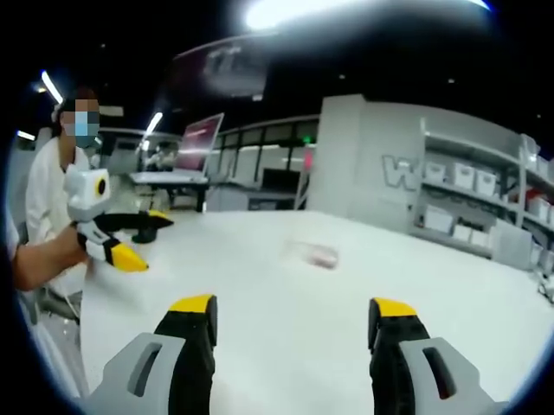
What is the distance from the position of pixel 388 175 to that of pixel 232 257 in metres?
2.031

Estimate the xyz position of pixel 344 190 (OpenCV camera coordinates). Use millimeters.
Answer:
(690, -275, 2116)

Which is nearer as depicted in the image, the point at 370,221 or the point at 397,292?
the point at 397,292

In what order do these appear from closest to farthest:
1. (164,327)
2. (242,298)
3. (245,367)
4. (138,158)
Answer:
1. (164,327)
2. (245,367)
3. (242,298)
4. (138,158)

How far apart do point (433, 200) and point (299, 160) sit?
2.113 meters

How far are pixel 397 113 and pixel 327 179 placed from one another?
127.8 cm

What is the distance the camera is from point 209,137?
0.462 meters

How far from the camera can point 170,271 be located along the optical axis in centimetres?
20.9

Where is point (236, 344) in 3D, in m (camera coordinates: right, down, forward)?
(-0.046, 0.118, 0.128)

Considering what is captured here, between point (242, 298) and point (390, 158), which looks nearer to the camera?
point (242, 298)

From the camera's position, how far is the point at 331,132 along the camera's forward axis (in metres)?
2.183

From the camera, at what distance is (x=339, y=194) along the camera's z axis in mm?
2150

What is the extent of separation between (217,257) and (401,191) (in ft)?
6.679

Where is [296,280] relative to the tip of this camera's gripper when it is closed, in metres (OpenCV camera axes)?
(0.002, 0.046, 0.134)

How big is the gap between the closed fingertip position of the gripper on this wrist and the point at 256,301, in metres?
0.099

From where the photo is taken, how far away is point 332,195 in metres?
2.201

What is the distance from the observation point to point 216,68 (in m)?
0.409

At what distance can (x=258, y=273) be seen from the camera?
0.866 feet

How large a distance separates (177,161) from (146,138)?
452.1cm

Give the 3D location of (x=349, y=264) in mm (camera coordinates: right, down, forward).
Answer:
(125, 103, 347)

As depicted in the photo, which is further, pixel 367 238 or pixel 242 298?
pixel 367 238

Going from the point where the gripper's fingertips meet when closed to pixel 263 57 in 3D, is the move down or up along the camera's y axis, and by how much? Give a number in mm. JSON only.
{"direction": "up", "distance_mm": 508}

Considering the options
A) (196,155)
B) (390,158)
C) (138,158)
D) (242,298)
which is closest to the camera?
(242,298)

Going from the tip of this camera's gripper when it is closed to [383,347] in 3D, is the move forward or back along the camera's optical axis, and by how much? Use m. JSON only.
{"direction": "back", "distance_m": 0.074}

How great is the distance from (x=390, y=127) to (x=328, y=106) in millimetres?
911

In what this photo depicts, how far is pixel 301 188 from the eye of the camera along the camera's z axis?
2.389 meters

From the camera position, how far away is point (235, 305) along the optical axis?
0.600 feet
